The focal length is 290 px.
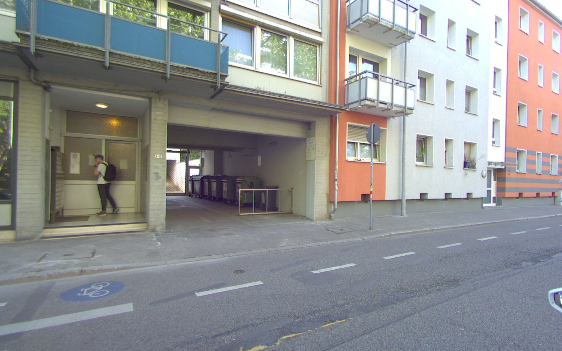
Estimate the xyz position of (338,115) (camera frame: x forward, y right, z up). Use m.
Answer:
(10.36, 1.98, 2.14)

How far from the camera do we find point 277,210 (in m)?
11.3

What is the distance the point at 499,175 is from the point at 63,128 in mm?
20908

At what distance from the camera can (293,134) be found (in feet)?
33.7

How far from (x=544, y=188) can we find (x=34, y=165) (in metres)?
27.0

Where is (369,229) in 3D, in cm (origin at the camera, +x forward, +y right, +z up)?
(868, 261, -150)

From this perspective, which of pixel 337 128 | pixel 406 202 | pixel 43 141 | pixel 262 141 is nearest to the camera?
pixel 43 141

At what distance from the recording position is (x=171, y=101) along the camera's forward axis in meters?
8.12

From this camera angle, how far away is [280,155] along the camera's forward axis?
1241cm

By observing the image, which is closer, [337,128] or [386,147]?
[337,128]

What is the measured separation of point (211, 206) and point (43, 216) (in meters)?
6.47

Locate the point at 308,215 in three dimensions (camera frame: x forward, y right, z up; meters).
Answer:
(10.27, 0.90, -1.29)

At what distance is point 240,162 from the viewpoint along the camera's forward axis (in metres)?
16.3

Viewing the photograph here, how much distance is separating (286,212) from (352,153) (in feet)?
11.2

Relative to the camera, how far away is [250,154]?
15.1 meters

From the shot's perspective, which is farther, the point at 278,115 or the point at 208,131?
the point at 208,131

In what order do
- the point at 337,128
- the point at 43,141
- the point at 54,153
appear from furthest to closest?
the point at 337,128
the point at 54,153
the point at 43,141

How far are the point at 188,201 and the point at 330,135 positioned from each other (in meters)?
8.34

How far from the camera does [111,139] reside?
30.2 ft

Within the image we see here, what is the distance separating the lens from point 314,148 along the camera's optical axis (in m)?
10.0

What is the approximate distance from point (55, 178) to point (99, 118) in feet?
7.79

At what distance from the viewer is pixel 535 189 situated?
19.1 metres

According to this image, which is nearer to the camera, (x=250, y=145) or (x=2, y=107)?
(x=2, y=107)
